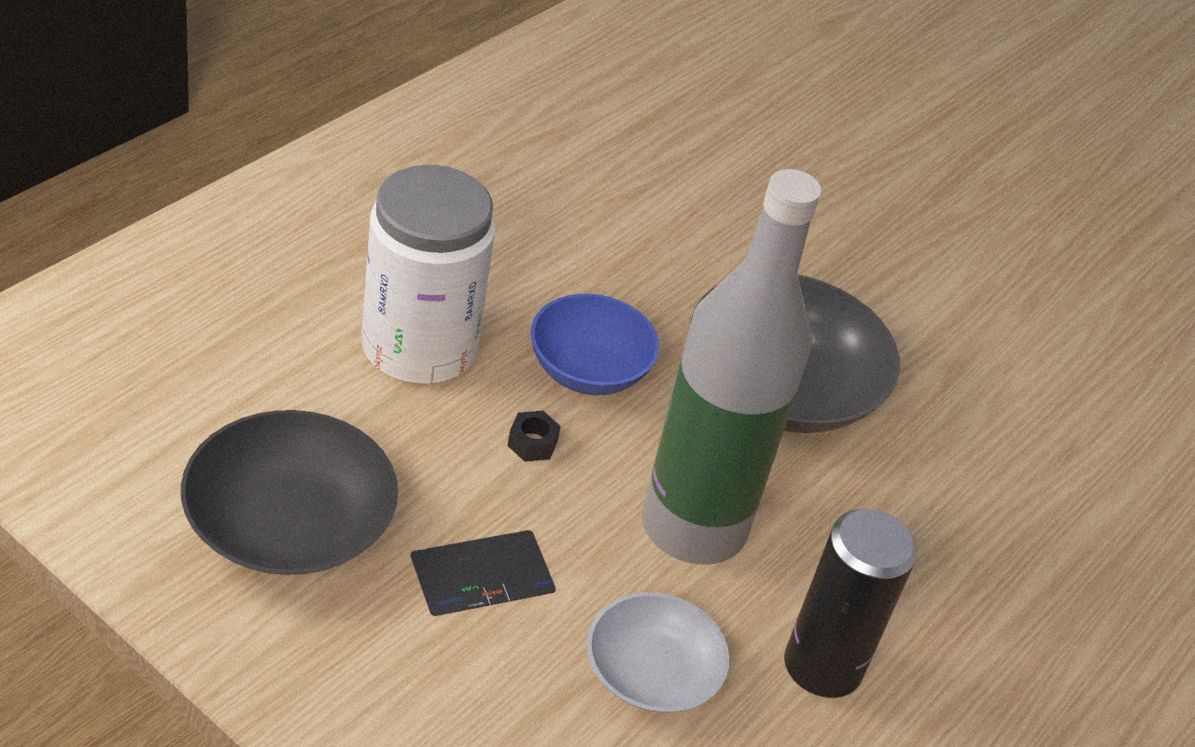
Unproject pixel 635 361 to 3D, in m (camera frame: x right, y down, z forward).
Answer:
(0.028, -0.009, 1.275)

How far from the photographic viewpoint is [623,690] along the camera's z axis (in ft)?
3.518

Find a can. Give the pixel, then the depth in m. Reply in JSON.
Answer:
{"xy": [850, 601], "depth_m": 1.027}

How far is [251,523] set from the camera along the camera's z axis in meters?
1.124

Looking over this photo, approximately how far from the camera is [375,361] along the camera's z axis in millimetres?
1236

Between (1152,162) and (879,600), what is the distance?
28.84 inches

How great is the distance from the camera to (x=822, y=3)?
168.8 centimetres

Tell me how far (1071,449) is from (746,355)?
38.6cm

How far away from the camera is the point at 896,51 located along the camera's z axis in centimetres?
164.7

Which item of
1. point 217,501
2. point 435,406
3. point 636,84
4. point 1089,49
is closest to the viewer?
point 217,501

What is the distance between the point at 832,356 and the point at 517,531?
1.006 ft

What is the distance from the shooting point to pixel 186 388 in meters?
1.204

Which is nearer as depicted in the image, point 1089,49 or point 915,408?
point 915,408

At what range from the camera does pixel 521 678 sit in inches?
42.33

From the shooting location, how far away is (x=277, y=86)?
2.897 meters

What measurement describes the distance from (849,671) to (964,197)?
56.8 cm

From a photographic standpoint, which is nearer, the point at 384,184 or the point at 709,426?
the point at 709,426

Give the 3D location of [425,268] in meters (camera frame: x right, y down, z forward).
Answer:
(-0.116, -0.071, 1.155)
